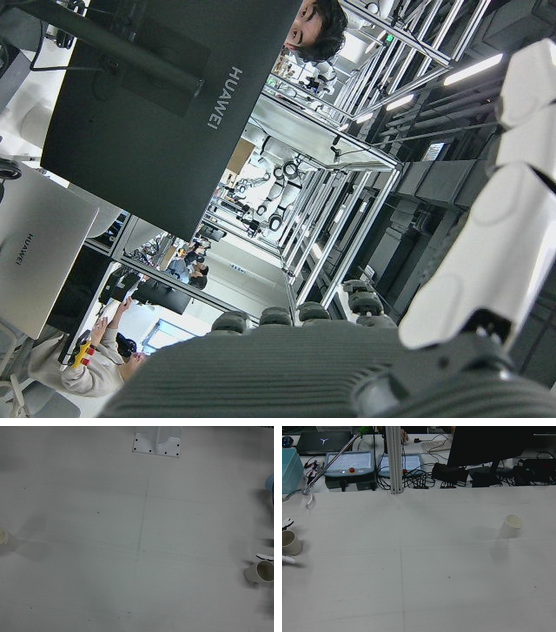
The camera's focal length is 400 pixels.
Prompt: how far apart the grey laptop lid at (35, 261) and the dark monitor at (165, 96)
Response: About 46.2 centimetres.

Prompt: Please estimate how far the point at (39, 40) lies from the point at (492, 358).
Response: I'd say 83.0 centimetres.

Prompt: I'd like the distance from the camera to the dark monitor at (165, 96).
Response: About 67.9 centimetres.

